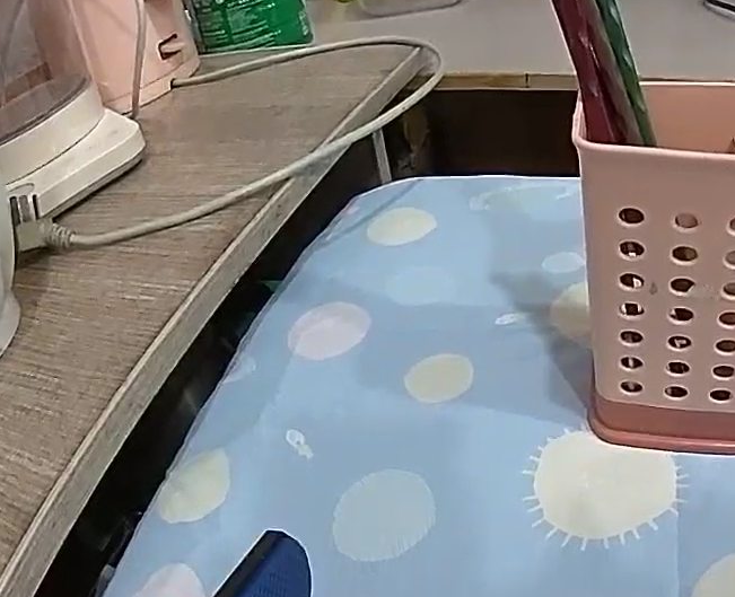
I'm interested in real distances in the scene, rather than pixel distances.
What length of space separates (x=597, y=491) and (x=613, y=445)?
2.6 centimetres

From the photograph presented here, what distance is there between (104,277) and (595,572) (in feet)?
1.002

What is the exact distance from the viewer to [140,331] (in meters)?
0.338

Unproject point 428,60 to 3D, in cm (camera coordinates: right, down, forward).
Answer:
(4.3, -20.0, 56.2)

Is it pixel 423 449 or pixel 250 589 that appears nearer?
pixel 250 589

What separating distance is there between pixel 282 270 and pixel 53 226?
16.3 centimetres

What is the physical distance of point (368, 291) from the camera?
41.7cm

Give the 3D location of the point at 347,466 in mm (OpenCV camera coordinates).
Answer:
(-12, 77, 320)

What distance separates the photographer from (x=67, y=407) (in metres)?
0.307

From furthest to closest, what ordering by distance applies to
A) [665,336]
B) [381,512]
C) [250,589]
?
[381,512]
[665,336]
[250,589]

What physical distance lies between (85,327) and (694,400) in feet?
0.996

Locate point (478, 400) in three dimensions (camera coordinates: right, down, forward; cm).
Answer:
(5.3, 4.9, 33.1)

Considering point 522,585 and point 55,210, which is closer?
point 522,585

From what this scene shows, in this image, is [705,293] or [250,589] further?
[705,293]

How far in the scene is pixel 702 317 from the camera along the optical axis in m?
0.234

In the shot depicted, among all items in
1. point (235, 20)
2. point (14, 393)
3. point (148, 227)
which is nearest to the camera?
point (14, 393)

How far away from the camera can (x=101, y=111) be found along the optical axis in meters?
0.530

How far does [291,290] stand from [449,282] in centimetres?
10.1

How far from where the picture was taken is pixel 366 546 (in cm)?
28.3

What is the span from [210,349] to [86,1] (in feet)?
1.086

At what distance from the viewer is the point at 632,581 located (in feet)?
0.774

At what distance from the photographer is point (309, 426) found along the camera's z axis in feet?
1.132

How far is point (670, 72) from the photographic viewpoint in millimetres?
501
